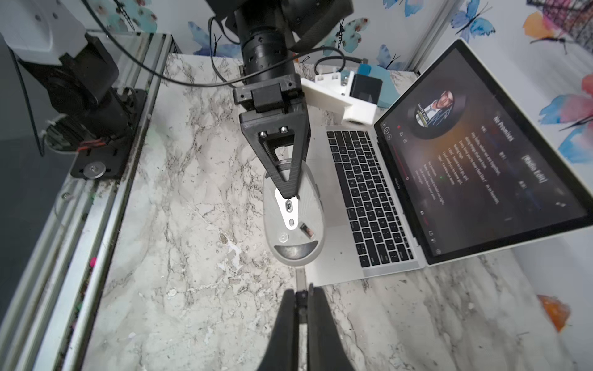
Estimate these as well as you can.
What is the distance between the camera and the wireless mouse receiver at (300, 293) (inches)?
Maybe 4 inches.
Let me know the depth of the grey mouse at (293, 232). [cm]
I'd say 20 centimetres.
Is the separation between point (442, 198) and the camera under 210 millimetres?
No.
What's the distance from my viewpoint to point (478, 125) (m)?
Estimated at 0.31 metres.
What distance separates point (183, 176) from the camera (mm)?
Approximately 375 millimetres.
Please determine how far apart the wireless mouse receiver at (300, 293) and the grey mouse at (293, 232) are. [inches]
Around 4 inches, point to point.
